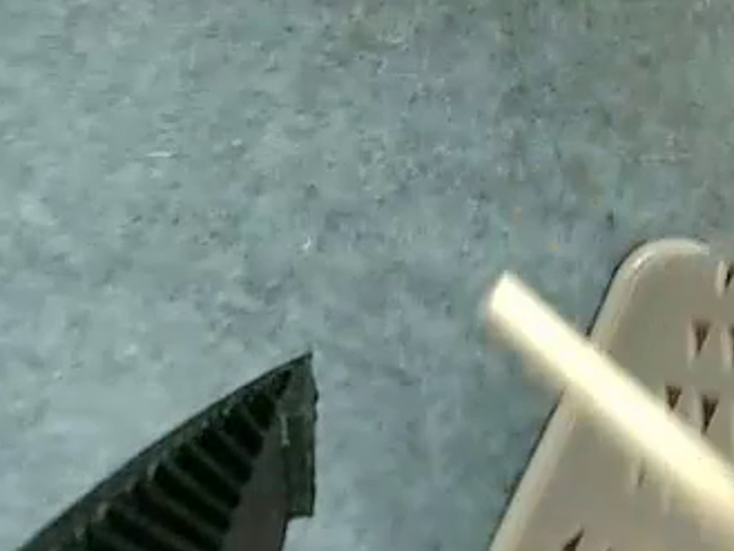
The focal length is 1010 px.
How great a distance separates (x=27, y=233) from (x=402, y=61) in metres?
0.108

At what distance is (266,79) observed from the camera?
0.860 feet

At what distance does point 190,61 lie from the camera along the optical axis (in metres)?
0.257

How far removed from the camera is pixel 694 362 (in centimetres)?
22.4

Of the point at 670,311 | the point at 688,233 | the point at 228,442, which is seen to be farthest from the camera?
the point at 688,233

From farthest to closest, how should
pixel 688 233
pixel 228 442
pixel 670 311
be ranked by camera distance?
pixel 688 233 → pixel 670 311 → pixel 228 442

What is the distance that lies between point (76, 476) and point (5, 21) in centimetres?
11.4

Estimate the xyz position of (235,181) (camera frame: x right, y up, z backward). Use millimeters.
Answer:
(-34, 24, -259)

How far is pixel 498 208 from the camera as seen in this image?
0.276m

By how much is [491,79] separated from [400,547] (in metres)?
0.128

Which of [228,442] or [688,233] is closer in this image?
[228,442]

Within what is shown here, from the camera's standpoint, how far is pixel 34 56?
0.248 m

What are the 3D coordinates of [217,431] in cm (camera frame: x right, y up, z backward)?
(-1.7, -1.8, -11.6)

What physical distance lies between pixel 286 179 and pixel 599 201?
8.8 centimetres

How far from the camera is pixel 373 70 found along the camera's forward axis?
10.59 inches

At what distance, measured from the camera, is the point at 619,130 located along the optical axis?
28.6 centimetres

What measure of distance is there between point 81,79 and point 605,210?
0.146m

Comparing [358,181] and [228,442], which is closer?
[228,442]

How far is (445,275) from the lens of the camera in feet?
0.891

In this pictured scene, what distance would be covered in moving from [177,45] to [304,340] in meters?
0.083

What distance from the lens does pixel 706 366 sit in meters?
0.218

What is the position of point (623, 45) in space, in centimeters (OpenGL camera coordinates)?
(7.3, 6.5, -28.7)
